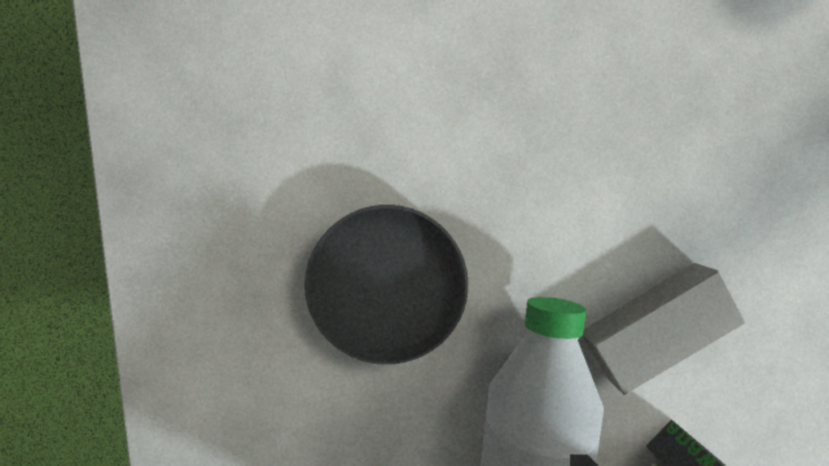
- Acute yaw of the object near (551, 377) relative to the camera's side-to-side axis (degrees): 86
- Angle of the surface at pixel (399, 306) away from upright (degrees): 90
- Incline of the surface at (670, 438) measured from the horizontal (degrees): 90
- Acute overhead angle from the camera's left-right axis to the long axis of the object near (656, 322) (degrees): 32
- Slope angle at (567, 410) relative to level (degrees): 27
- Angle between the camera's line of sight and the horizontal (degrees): 81
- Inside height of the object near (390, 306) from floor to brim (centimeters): 1.5
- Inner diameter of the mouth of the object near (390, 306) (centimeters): 8.5
